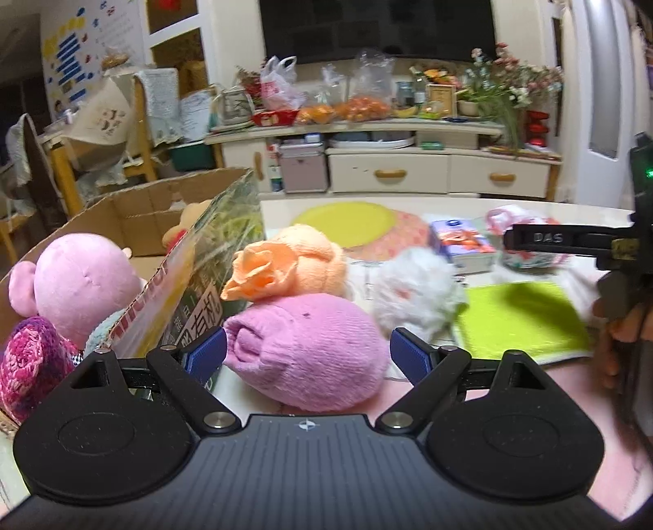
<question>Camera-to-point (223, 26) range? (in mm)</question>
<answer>1321 mm.</answer>
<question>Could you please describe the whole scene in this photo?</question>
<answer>A black gripper with blue pads is in front of a table holding rolled-up fabric in purple and orange, a fluffy white item, a yellow-green folded cloth and a cardboard box with soft toys in it. On the right, a hand is next to another black device. Behind the table are a white cabinet with bags and flowers on top and a dark screen on the wall.</answer>
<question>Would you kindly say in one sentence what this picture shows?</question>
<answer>The picture shows a black gripper facing a table of soft, colourful items and a cardboard box of plush toys in a home-like room.</answer>
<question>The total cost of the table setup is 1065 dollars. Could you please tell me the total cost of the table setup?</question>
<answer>1065 dollars</answer>
